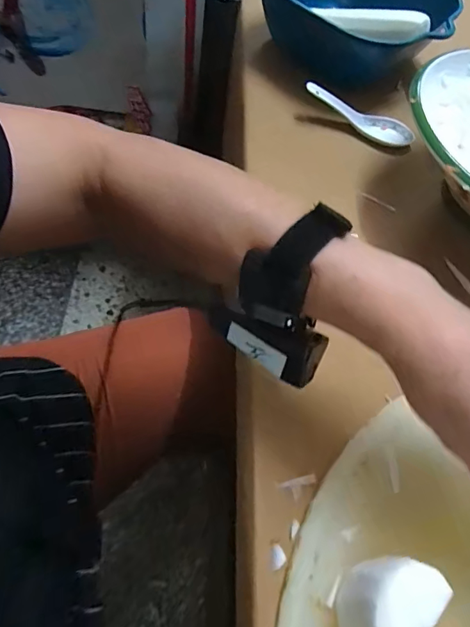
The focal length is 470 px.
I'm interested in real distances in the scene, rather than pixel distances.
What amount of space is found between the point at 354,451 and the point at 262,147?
11.63 inches

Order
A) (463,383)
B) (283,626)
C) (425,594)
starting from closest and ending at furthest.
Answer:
(463,383)
(425,594)
(283,626)

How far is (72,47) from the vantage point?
0.659 metres

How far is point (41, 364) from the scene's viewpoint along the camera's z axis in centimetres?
49.0

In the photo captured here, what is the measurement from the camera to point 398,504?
30.9 centimetres

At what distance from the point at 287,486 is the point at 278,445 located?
24 mm

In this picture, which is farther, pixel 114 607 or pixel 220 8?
pixel 114 607

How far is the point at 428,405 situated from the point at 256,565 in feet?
0.467

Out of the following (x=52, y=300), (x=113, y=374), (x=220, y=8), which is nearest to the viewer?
(x=113, y=374)

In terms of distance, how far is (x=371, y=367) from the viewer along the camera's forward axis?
34.5 cm

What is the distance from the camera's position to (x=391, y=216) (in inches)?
16.57

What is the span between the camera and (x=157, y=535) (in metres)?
0.951

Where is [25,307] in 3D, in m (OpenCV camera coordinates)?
(-0.462, -0.029, 1.120)

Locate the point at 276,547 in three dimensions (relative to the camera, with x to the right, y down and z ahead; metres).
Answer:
(0.026, 0.128, 0.299)

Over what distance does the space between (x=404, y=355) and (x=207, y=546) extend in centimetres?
81.4

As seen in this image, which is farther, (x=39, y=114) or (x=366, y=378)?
(x=366, y=378)

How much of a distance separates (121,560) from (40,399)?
0.576 meters

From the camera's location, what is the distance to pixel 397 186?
0.433m

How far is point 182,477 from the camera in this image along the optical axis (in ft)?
3.207

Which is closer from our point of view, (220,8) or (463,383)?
(463,383)

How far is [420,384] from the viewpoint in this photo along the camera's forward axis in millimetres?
226

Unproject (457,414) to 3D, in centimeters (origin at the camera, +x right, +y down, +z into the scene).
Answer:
(10.4, 4.5, 22.4)

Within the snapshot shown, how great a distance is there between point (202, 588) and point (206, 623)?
0.046 meters
